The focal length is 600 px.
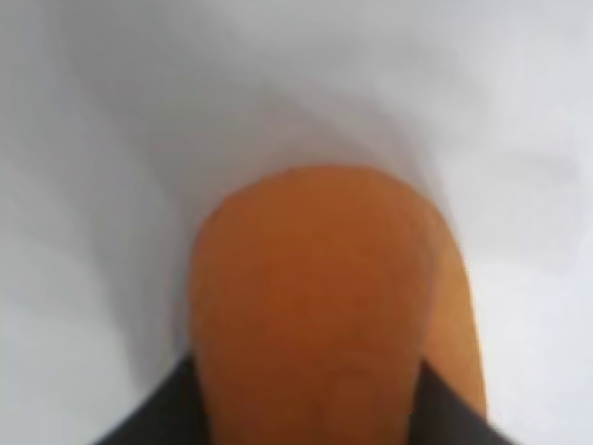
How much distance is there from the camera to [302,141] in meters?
0.122

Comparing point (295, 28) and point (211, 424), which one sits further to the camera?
point (295, 28)

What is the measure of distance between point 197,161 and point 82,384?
0.215ft

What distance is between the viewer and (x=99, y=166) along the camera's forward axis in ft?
0.412

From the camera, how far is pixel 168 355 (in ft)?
0.474

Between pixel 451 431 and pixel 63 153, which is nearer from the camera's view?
pixel 451 431

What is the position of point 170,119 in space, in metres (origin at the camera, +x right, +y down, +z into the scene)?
(-0.025, -0.021, 0.121)

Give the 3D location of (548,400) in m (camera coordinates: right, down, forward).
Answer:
(0.061, 0.043, 0.148)

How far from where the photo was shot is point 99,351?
145mm

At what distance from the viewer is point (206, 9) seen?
11.2 cm

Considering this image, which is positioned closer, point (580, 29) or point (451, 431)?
point (451, 431)

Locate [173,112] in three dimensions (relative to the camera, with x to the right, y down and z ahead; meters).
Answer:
(-0.025, -0.022, 0.120)

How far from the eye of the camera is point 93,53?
0.116m

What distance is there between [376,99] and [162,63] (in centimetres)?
4.2

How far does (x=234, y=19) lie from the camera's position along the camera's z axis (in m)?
0.112

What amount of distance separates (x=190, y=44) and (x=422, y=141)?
0.050 metres

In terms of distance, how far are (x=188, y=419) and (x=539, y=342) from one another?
0.093 m

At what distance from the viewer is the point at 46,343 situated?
145mm

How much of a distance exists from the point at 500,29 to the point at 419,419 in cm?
7.3

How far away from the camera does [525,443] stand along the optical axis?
0.503 ft
